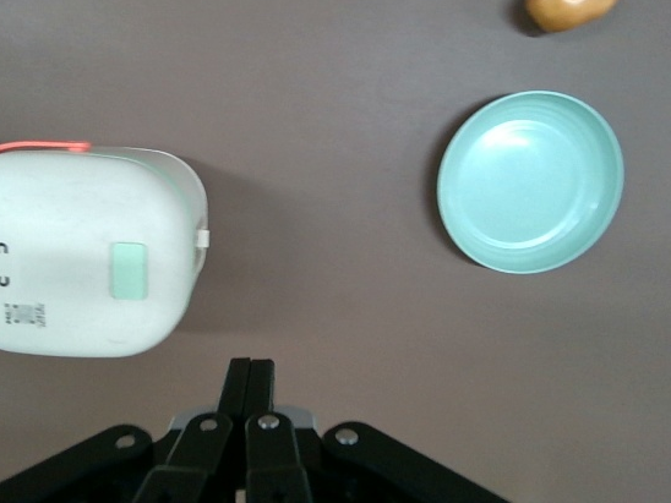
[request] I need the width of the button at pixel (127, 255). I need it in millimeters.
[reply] 25 millimeters
